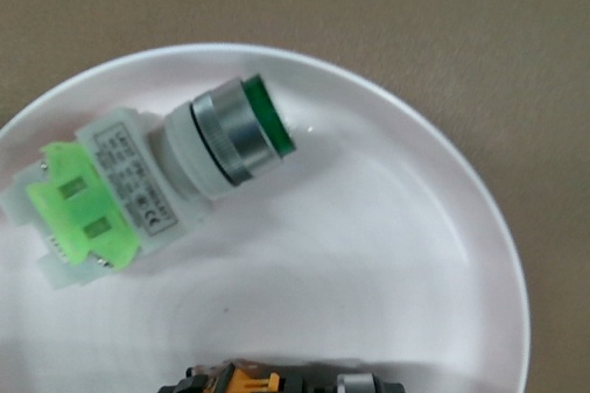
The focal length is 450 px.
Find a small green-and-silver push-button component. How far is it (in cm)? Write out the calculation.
Pixel: (110, 195)
Endpoints: (38, 229), (275, 111)
Apparent size = sqrt((275 - 38)^2 + (229 - 111)^2) = 265 px
Physical size: about 7.4 cm
Depth = focal length * physical size / apparent size = 450 * 7.4 / 265 = 12.6 cm
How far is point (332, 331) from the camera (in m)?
0.155
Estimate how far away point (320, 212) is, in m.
0.146
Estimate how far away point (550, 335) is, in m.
0.157
